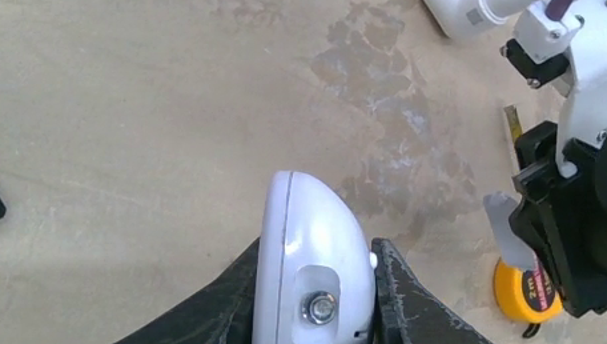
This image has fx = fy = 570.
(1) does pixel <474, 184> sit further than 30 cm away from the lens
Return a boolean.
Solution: True
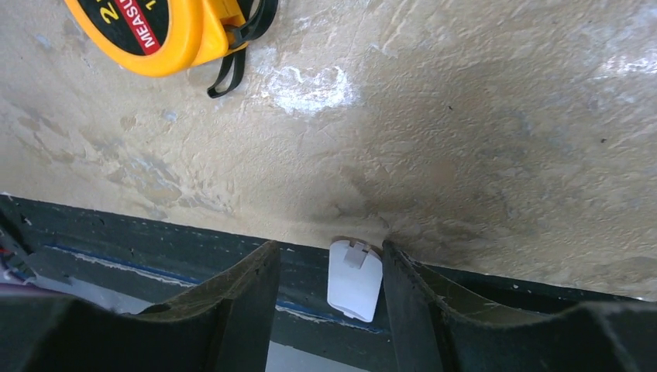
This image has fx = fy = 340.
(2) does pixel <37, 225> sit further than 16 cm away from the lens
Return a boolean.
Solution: True
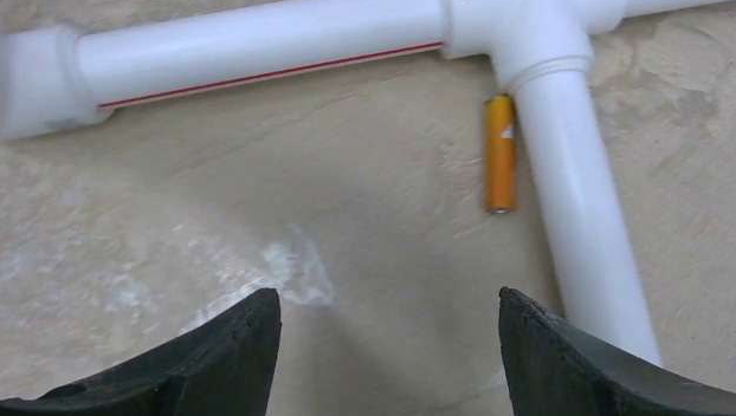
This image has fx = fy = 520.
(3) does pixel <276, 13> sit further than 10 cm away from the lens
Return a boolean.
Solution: True
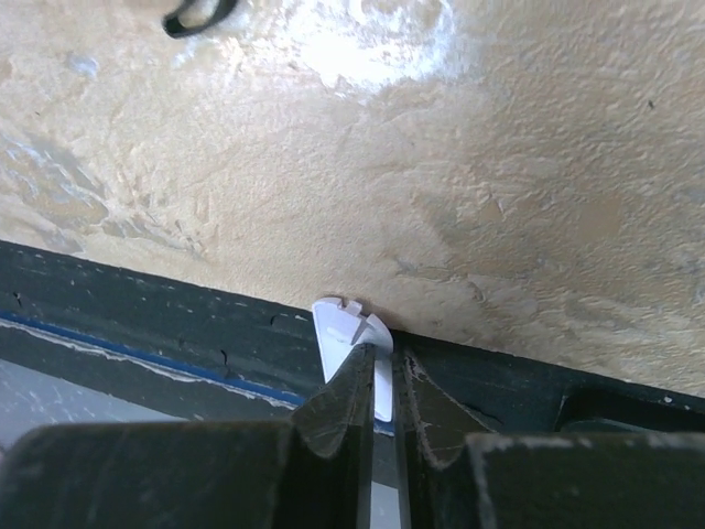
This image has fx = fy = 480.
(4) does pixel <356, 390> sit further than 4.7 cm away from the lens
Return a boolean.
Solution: True
